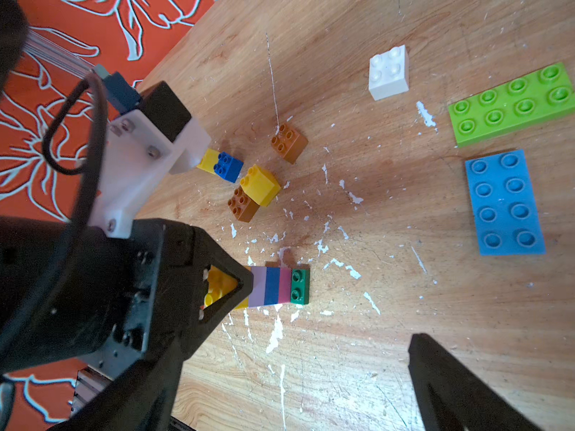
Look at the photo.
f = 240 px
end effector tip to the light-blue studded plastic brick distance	16.3 centimeters
